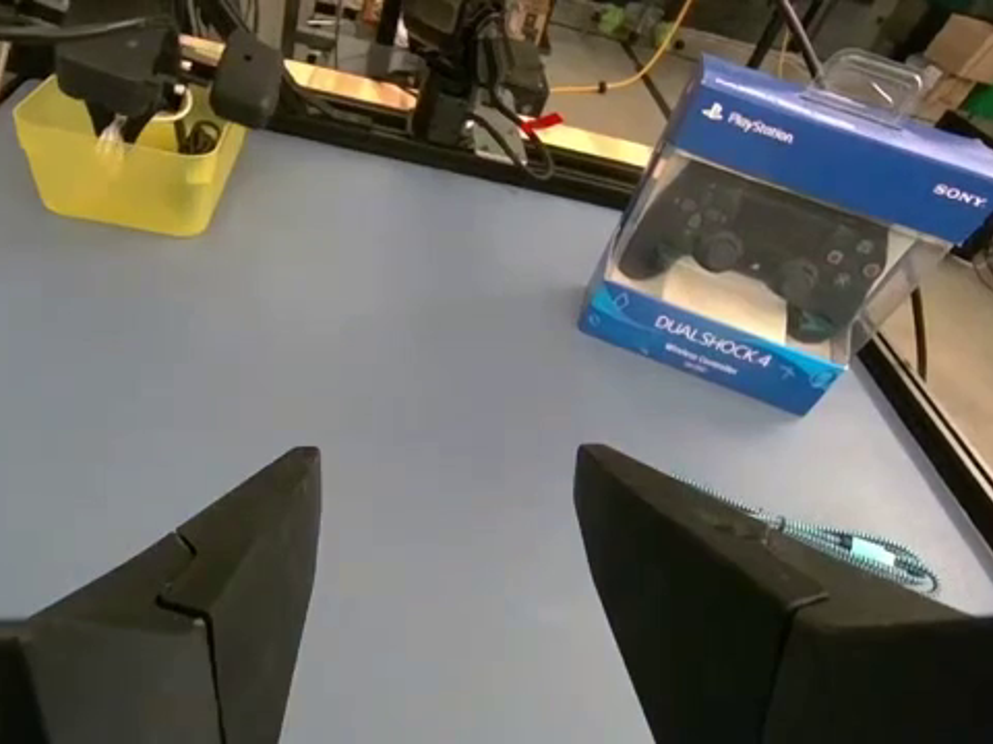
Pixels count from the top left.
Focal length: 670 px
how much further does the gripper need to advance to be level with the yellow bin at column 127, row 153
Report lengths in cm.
Still 33.8 cm.

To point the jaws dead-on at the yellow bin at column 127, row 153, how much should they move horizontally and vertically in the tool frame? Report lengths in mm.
Go 183 mm left and 33 mm up.

